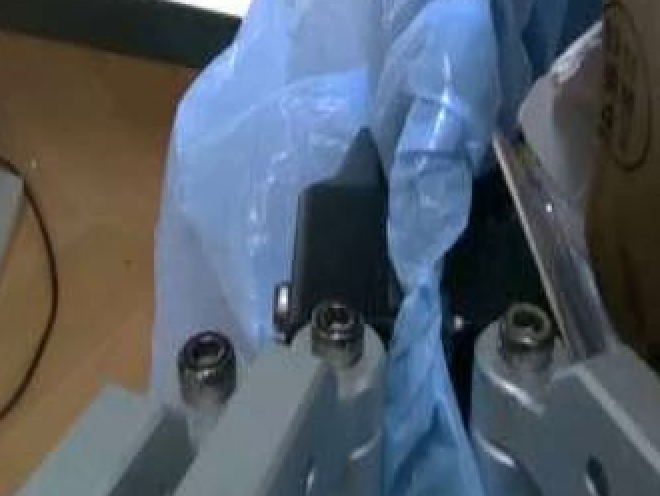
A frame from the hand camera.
Operator: depth from camera for point (149, 165)
Measure in inches. A rough figure will do.
Robot: 43
Operator: What's the as-the-crow-flies distance from point (159, 43) to point (61, 395)? Measure in inches. A rough figure will do.
Robot: 30
Operator: Which sits further from the lens, point (43, 107) or point (159, 43)?
Robot: point (43, 107)
